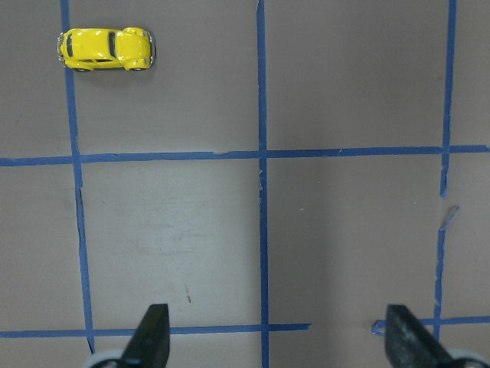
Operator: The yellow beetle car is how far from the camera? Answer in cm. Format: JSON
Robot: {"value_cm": 41.4}
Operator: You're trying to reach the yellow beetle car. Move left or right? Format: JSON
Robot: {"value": "left"}
